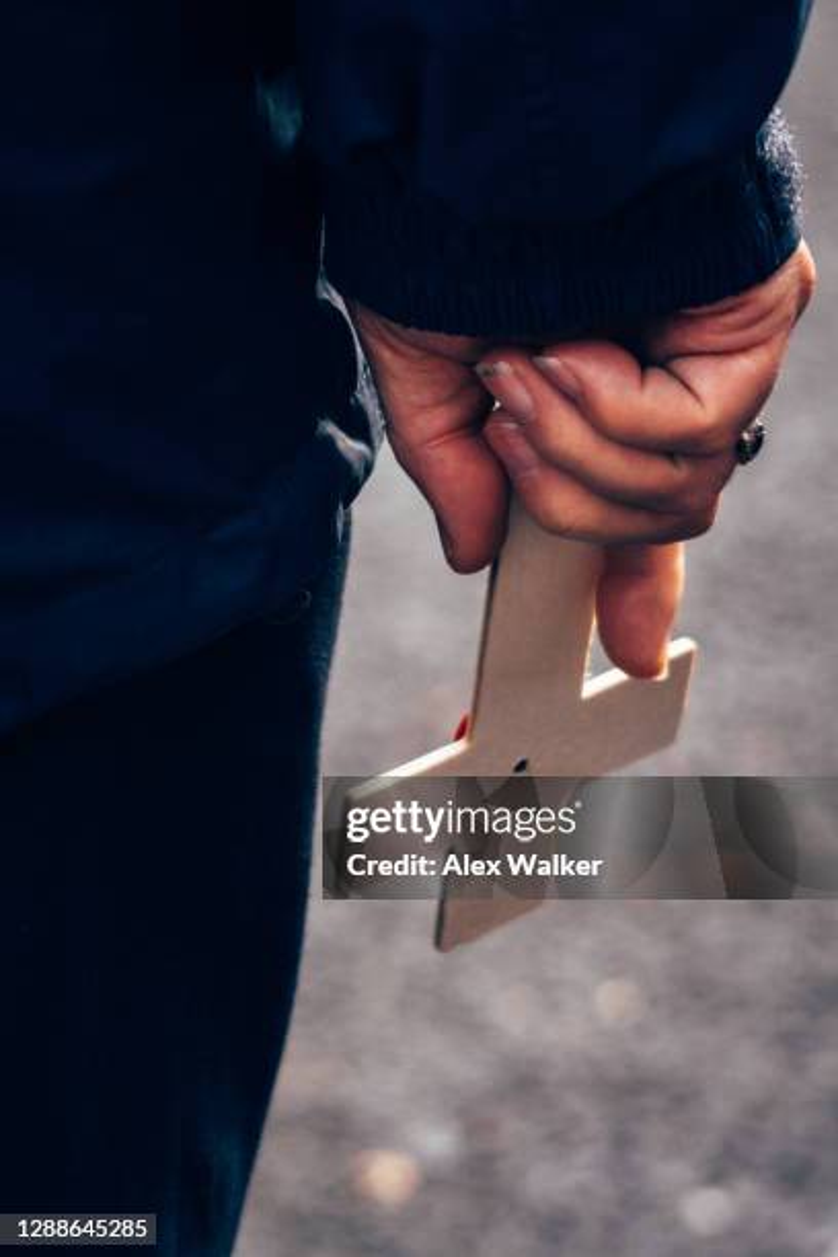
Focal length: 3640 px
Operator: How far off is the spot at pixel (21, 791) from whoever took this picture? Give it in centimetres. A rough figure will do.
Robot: The z-distance from the camera to the spot at pixel (21, 791) is 80 cm.
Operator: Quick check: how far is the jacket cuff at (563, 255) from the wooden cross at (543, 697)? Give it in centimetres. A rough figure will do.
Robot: Straight-line distance, the jacket cuff at (563, 255) to the wooden cross at (543, 697): 15 cm.
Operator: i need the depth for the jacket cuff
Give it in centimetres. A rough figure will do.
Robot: In camera coordinates, the jacket cuff has a depth of 78 cm.
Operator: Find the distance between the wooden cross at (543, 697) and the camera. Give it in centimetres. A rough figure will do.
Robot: Along the camera's viewing axis, the wooden cross at (543, 697) is 89 cm out.
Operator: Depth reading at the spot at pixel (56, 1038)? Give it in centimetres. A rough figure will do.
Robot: In this image, the depth of the spot at pixel (56, 1038) is roughly 82 cm.
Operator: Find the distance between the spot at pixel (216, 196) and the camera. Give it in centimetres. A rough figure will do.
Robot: The spot at pixel (216, 196) appears at a camera distance of 77 cm.
